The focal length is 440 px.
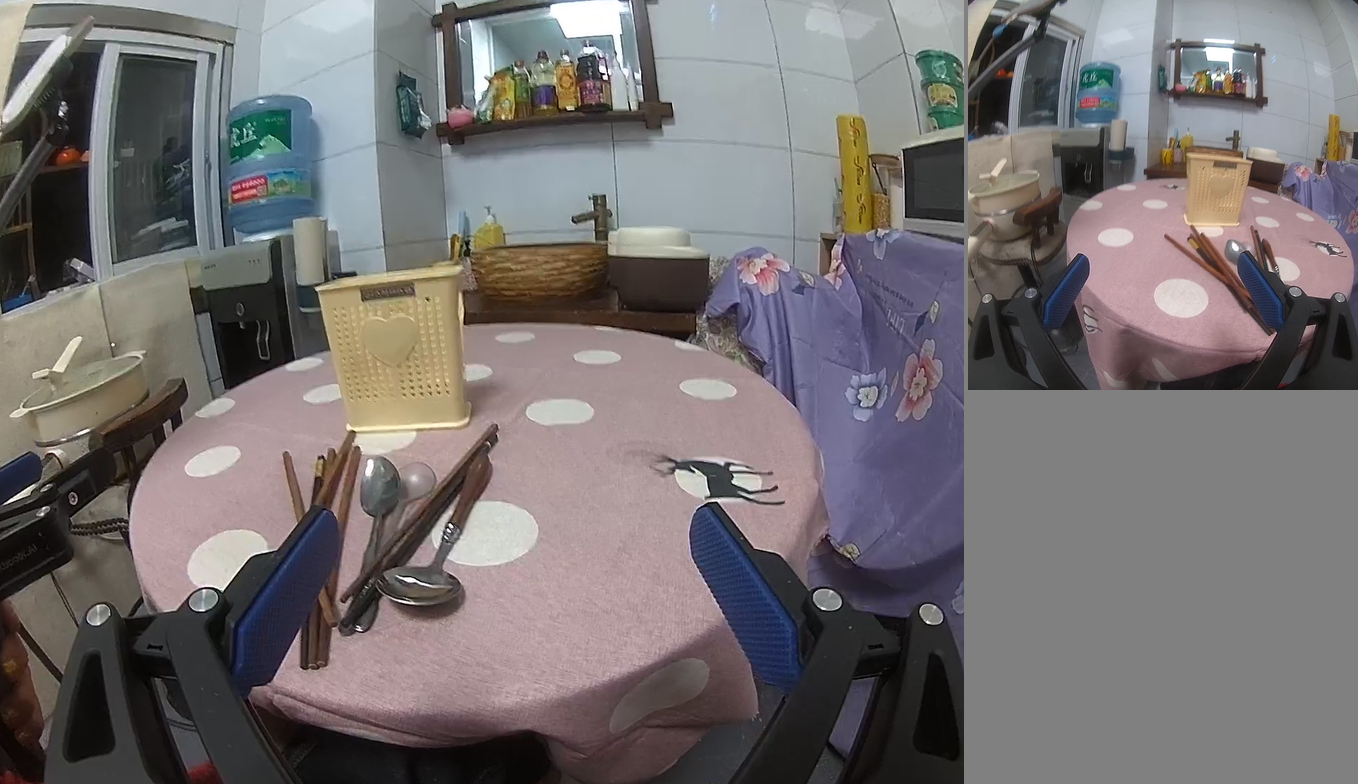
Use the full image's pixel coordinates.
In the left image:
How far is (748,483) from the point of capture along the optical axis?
28.7 cm

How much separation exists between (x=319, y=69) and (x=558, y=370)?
1.207 meters

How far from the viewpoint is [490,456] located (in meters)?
0.382

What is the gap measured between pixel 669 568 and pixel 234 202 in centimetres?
124.3

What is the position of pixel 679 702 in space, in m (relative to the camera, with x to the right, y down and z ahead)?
(0.099, 0.164, 0.168)

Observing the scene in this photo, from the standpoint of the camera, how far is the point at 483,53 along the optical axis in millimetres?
1196

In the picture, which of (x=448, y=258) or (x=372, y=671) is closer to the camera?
(x=372, y=671)

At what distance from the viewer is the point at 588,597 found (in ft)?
0.710

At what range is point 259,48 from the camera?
1.029 m

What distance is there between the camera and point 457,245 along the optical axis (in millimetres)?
1424

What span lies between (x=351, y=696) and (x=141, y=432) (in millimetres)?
587

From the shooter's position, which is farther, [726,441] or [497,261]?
[497,261]

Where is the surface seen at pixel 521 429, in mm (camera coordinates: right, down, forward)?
(38, 37, 428)

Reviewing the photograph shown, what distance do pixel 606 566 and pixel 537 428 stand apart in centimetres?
20.0

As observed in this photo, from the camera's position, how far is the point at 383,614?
217 millimetres

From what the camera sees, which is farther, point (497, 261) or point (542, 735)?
point (497, 261)

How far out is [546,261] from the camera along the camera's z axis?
98.2 centimetres

